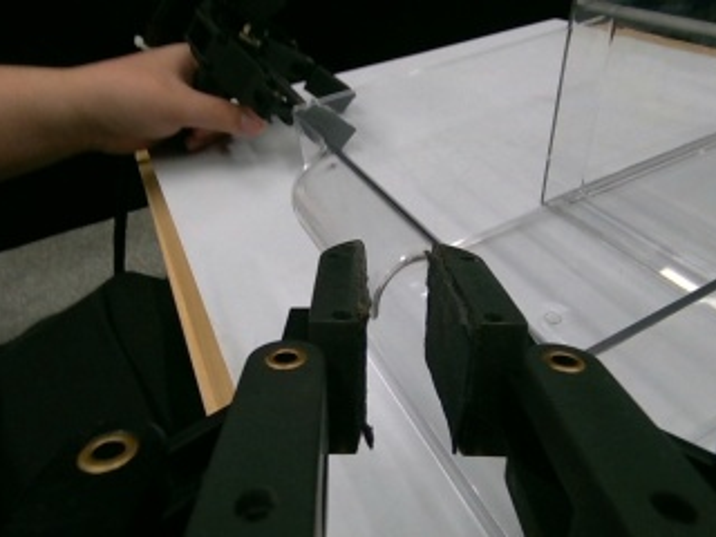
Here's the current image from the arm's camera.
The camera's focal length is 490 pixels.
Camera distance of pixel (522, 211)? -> 29.5 centimeters
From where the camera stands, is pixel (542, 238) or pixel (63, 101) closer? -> Pixel (542, 238)
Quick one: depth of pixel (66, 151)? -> 35.7 centimeters
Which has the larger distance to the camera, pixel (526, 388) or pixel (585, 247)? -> Pixel (585, 247)
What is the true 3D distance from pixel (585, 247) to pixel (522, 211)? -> 4.4 centimeters
